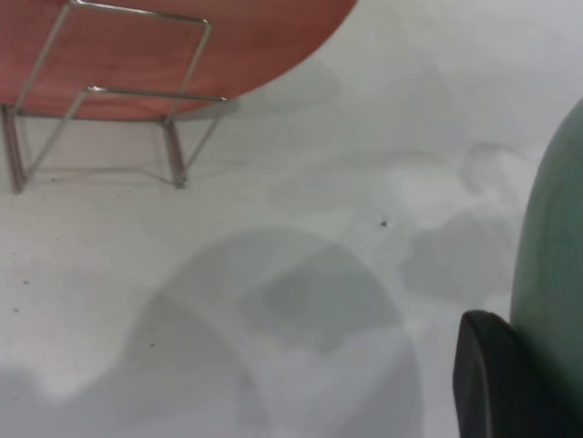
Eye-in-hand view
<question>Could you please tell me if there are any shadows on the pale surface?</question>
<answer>Yes, there are shadows on the pale surface.</answer>
<question>Determine the distance from the spot at (567, 39) to the spot at (453, 304). Answer in cm.</question>
<answer>36.0 cm</answer>
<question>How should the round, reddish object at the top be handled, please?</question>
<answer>Grip it gently by its edge and avoid knocking the metal wires beside it.</answer>
<question>Give the 3D distance separating the pink plate seen at (256, 46) and the spot at (293, 280). Answer in cm.</question>
<answer>13.9 cm</answer>
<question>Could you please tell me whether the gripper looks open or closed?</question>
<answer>Can't tell from this view</answer>
<question>Quick one: depth of the pink plate seen at (256, 46) (cm)?</question>
<answer>30.2 cm</answer>
<question>What's the distance between the plate rack seen at (127, 92) and the spot at (76, 129) (cm)?</question>
<answer>3.4 cm</answer>
